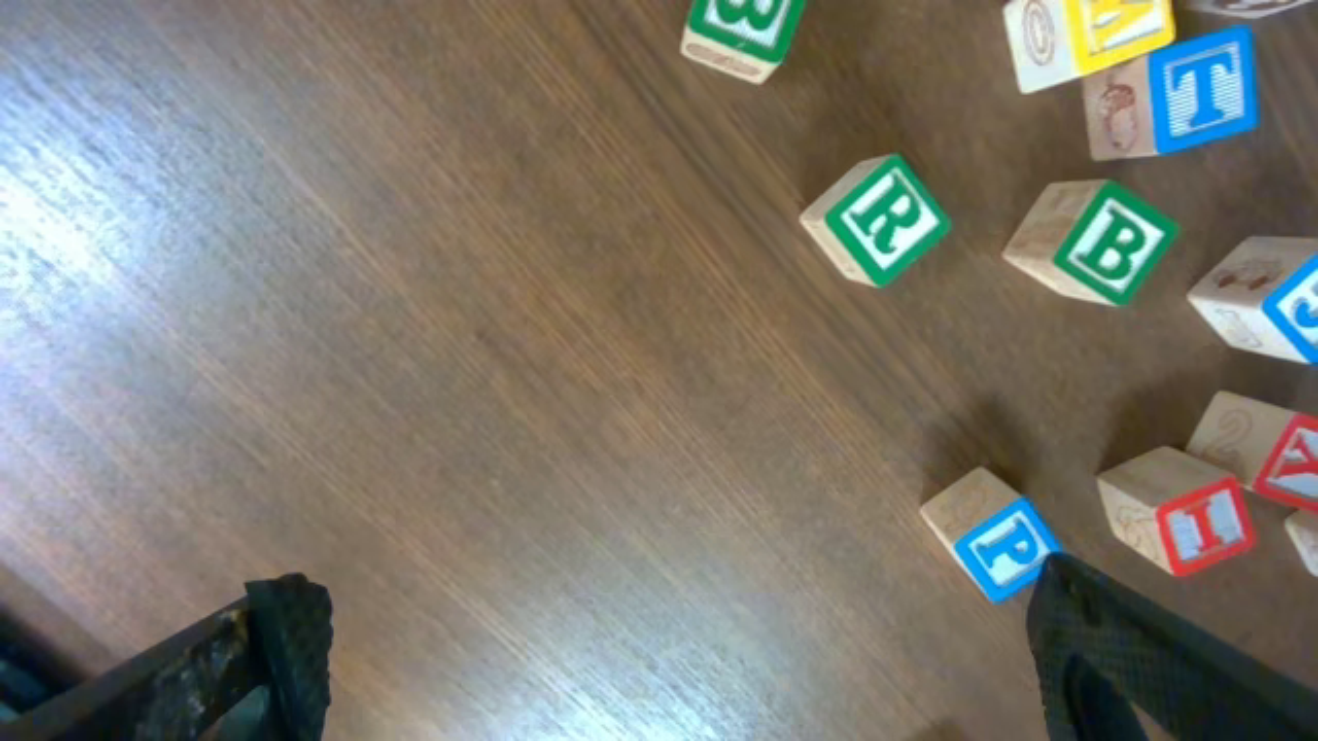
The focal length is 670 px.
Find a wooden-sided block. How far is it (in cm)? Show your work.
Pixel: (1174, 501)
Opposite edges: (1152, 451), (1200, 569)
Size in the image = √((1200 − 1152)² + (569 − 451)²) = 127 px
Physical size ≈ 4.4 cm
Depth = focal length × physical size ÷ size in the image = 670 × 4.4 ÷ 127 = 23.2 cm
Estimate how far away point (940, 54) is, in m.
0.224
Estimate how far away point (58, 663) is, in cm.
27.3
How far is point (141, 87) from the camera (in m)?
0.222
